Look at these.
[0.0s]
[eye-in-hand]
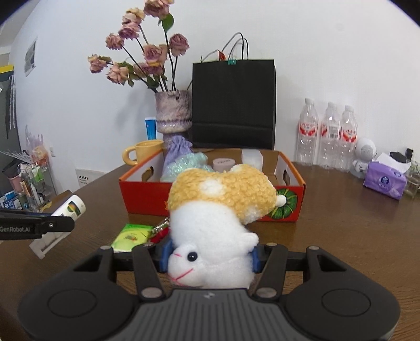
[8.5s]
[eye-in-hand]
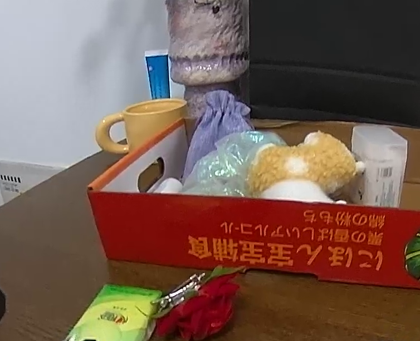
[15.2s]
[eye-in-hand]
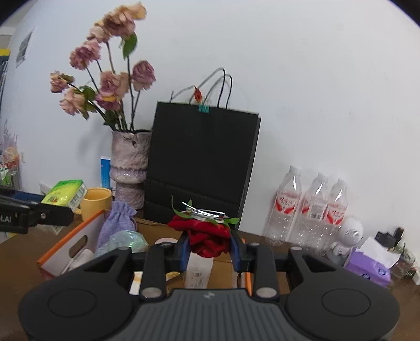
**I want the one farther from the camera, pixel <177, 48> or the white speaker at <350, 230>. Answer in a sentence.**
Checking pixel <177, 48> against the white speaker at <350, 230>, the farther from the camera turns out to be pixel <177, 48>.

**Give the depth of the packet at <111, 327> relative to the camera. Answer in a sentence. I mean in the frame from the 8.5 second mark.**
The estimated depth of the packet at <111, 327> from the camera is 25.4 cm.

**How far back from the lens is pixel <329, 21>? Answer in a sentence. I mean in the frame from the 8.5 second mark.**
Relative to the camera, pixel <329, 21> sits at a depth of 51.3 cm.

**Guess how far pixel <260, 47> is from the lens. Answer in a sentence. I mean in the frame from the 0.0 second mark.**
Looking through the camera, pixel <260, 47> is about 51.5 cm away.

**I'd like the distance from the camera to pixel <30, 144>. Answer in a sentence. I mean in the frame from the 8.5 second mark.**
Pixel <30, 144> is at a depth of 115.4 cm.

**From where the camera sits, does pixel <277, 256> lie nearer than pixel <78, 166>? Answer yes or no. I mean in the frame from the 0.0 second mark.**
yes

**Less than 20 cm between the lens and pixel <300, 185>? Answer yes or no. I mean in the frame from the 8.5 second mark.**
no

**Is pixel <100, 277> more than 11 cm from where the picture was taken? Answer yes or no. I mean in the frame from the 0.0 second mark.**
no

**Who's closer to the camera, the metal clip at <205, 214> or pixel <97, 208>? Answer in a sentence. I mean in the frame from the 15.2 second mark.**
Looking at the metal clip at <205, 214> and pixel <97, 208>, what sits nearer the lens is the metal clip at <205, 214>.

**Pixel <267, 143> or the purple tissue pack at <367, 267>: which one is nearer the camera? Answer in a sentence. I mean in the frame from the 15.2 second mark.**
When pixel <267, 143> and the purple tissue pack at <367, 267> are compared by distance to the camera, the closer is the purple tissue pack at <367, 267>.

